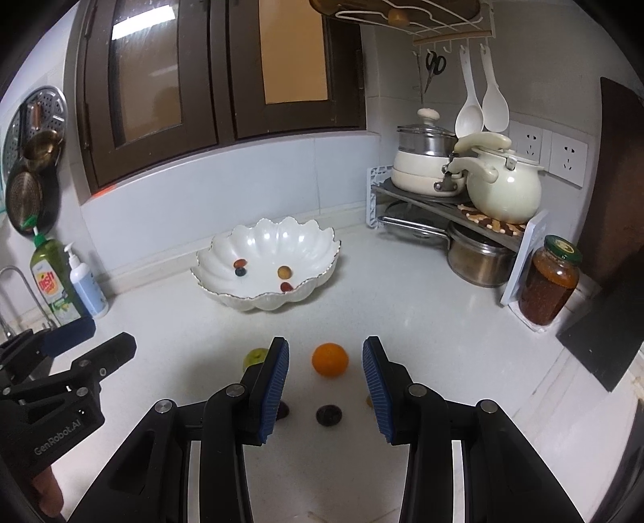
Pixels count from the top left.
Is the orange at (329,358)'s width under 3 centimeters?
A. No
B. Yes

A. No

What's the z-distance of the orange at (329,358) from the camera?
A. 19 centimeters
B. 29 centimeters
C. 13 centimeters
D. 43 centimeters

B. 29 centimeters

Camera distance of the cream kettle at (504,186)?
A. 103 centimeters
B. 57 centimeters
C. 186 centimeters
D. 32 centimeters

D. 32 centimeters

